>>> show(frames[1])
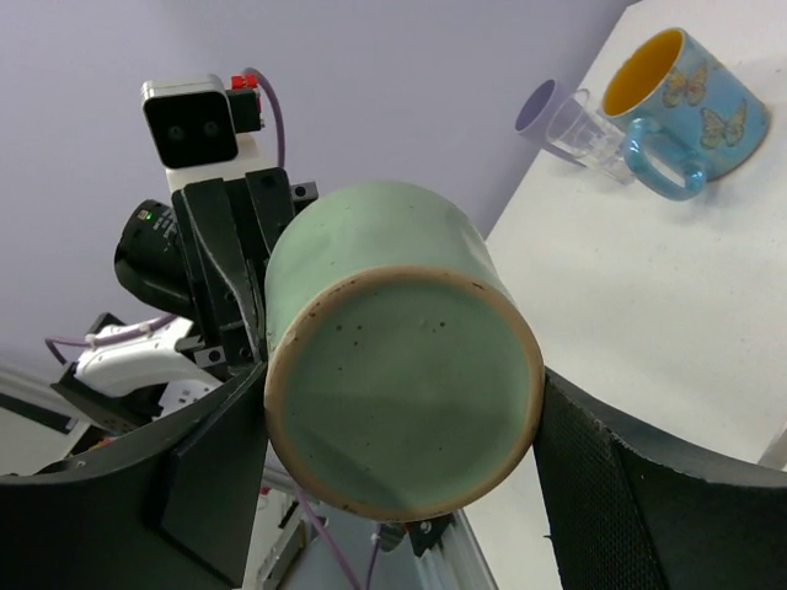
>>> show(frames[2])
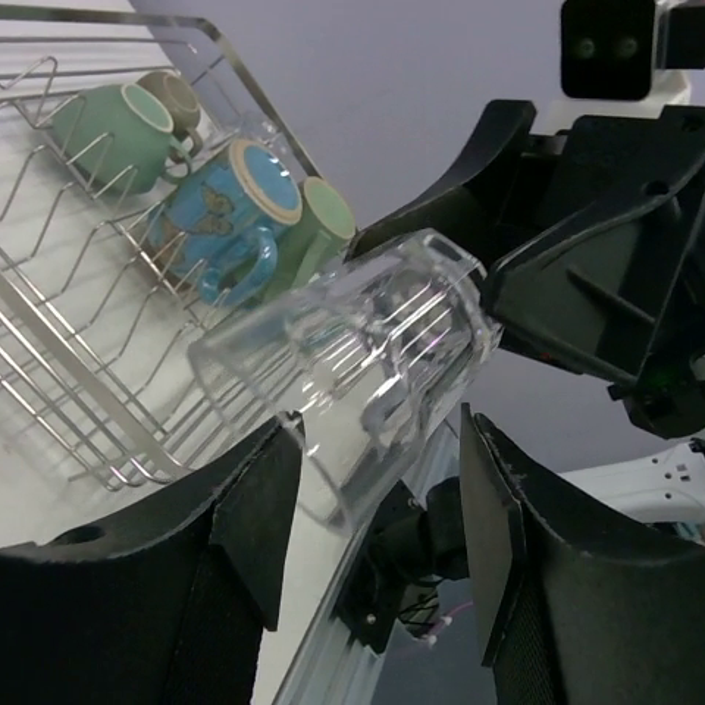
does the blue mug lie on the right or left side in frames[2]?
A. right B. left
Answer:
B. left
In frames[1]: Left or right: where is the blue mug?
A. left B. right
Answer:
B. right
